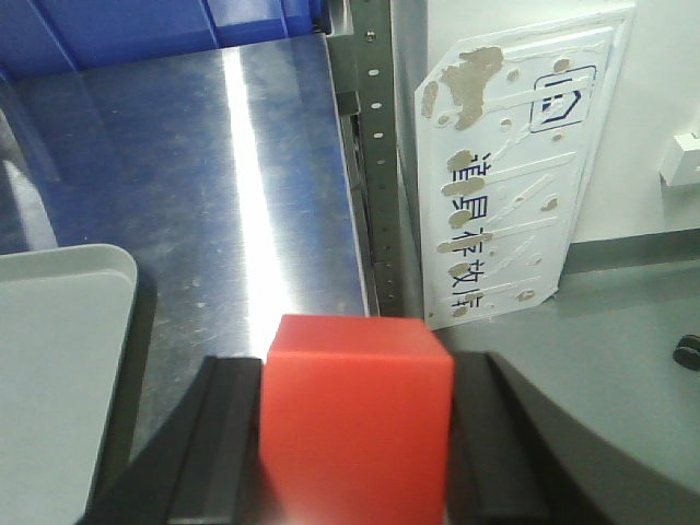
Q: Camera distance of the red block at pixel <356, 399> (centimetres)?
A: Close to 9.3 cm.
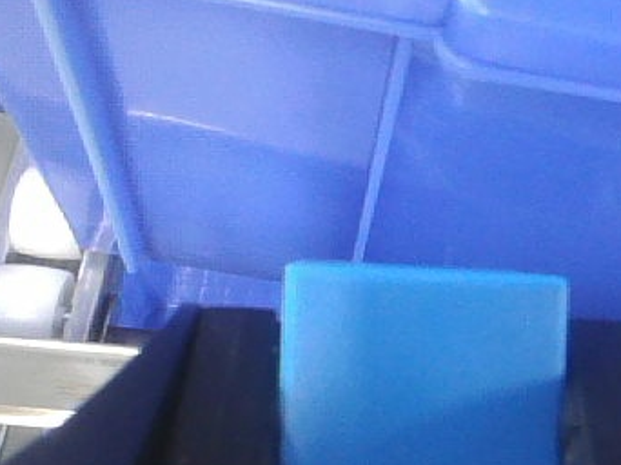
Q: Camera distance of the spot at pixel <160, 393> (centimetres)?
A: Close to 9.5 cm.
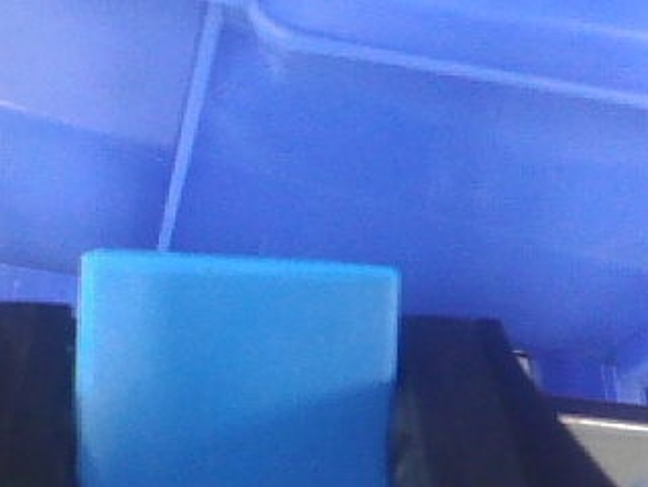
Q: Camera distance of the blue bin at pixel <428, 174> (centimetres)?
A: Close to 21.6 cm.
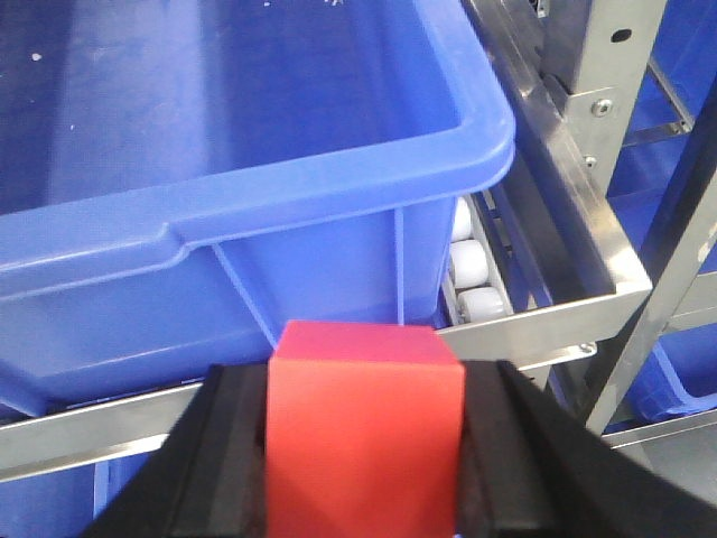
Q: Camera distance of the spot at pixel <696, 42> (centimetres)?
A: Close to 76.2 cm.
